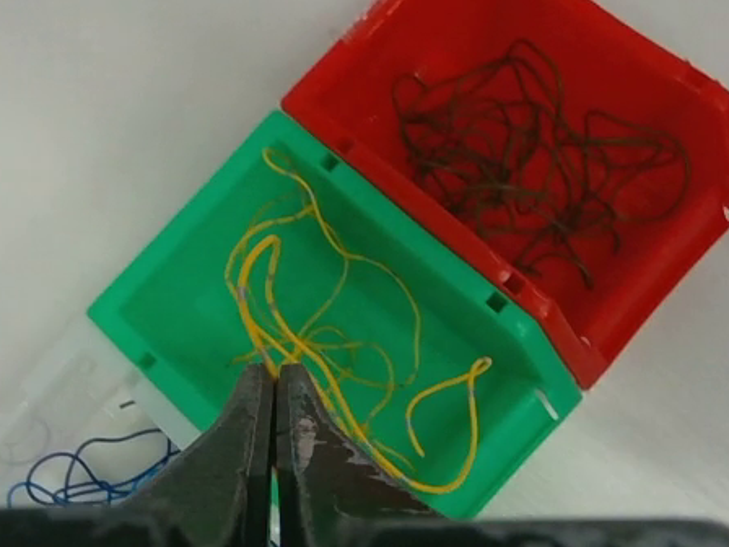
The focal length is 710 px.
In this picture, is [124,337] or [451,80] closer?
[124,337]

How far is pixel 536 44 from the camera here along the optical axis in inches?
13.26

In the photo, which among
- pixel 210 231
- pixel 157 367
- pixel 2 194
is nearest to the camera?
pixel 157 367

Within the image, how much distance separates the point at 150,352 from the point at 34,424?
0.230ft

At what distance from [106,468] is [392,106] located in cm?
23.4

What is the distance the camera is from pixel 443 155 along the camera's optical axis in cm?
36.6

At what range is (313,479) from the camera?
85 millimetres

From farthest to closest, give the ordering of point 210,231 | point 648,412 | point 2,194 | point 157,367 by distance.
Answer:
point 2,194 → point 648,412 → point 210,231 → point 157,367

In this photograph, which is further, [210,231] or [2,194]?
[2,194]

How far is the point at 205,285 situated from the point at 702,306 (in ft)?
0.799

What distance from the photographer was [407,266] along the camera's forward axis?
0.307m

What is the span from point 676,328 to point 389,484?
310 mm

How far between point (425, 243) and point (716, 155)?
0.440 feet

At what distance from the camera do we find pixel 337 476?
86 mm

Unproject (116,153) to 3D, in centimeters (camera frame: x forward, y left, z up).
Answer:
(38.1, 13.9, 6.7)

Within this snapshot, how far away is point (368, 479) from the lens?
86 mm

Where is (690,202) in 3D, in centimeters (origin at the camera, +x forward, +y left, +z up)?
(32.7, -14.2, 3.1)

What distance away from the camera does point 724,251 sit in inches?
14.34

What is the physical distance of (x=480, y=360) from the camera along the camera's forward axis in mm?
345

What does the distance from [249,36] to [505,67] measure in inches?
5.53

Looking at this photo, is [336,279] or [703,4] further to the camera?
[703,4]

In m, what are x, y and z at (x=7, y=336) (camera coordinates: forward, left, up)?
(0.362, 0.194, -0.034)

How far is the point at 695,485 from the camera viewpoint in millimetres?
343
